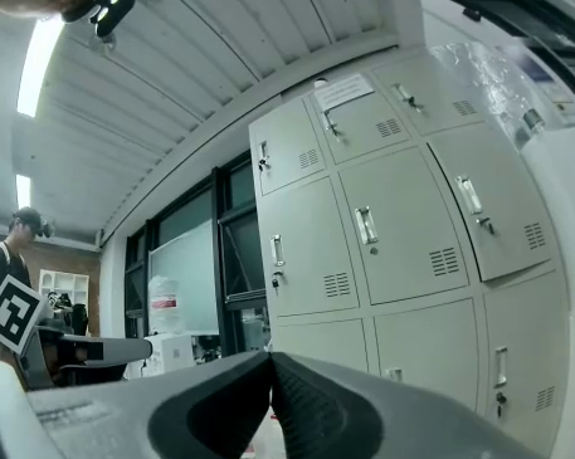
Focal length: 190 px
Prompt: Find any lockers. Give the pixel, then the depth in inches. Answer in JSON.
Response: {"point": [408, 237], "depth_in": 18.6}

